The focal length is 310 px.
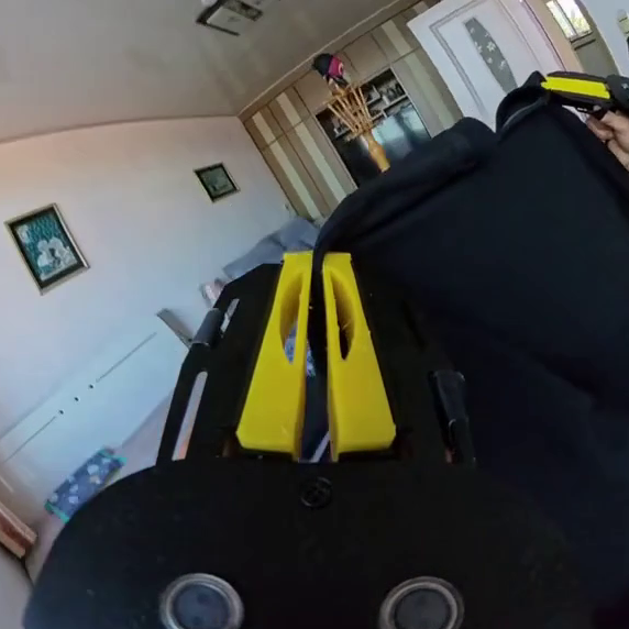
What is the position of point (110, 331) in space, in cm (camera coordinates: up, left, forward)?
(-18.3, 152.7, 204.0)

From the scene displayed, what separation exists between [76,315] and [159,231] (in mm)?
1116

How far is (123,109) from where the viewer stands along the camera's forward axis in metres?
2.170

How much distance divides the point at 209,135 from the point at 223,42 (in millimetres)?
1496

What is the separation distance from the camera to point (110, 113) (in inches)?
82.74

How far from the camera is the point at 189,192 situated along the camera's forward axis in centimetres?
293.4

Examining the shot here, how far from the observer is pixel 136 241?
7.756ft

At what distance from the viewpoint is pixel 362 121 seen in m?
1.707

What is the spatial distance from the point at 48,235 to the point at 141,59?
1.575m

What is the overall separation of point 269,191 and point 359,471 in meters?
4.464

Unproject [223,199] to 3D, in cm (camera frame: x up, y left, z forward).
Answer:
(131.6, 106.5, 332.3)

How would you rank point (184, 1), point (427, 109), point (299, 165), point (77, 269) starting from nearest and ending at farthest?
1. point (184, 1)
2. point (77, 269)
3. point (427, 109)
4. point (299, 165)

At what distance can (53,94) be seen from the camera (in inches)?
53.14

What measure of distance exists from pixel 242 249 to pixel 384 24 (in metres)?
3.373

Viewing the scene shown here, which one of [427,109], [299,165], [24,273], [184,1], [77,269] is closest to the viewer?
[184,1]

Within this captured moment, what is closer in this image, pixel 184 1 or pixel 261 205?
pixel 184 1

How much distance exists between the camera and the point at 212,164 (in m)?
3.300

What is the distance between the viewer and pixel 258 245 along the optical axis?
3336mm

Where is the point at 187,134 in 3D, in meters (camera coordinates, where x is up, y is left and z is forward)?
(2.096, 1.531, 3.062)

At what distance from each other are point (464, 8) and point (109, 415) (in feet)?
12.838

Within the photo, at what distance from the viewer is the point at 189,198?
293.3 cm

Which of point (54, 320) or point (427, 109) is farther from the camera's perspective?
point (427, 109)

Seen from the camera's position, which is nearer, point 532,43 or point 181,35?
point 532,43
